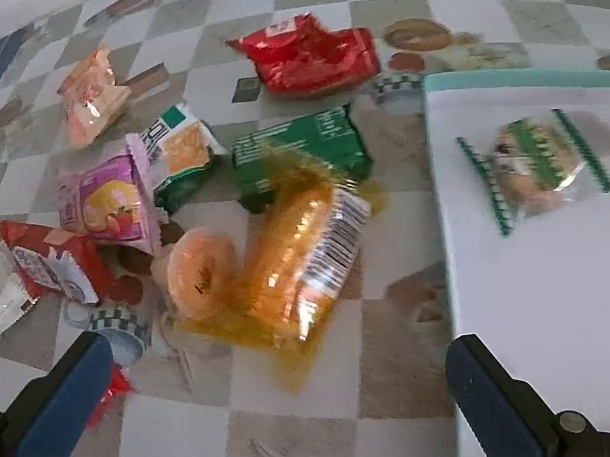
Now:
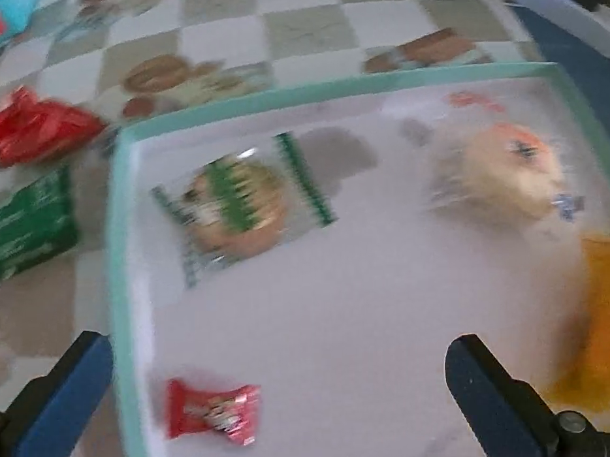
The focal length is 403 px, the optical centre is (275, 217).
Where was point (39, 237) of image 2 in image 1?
[332, 169]
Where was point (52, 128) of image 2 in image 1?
[351, 59]
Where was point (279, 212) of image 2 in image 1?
[574, 175]
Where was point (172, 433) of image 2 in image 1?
hidden
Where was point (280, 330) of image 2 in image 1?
[569, 281]
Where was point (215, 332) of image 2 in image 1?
[518, 279]
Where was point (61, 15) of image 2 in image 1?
out of view
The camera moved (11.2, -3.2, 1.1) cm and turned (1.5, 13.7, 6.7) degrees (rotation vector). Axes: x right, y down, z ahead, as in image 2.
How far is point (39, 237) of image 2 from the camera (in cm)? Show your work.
In image 1: (332, 169)
Lens distortion: too large to triangulate
Depth ≈ 20.2 cm
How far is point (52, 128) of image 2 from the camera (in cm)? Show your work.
In image 1: (351, 59)
Lens distortion: too large to triangulate
Depth ≈ 20.7 cm
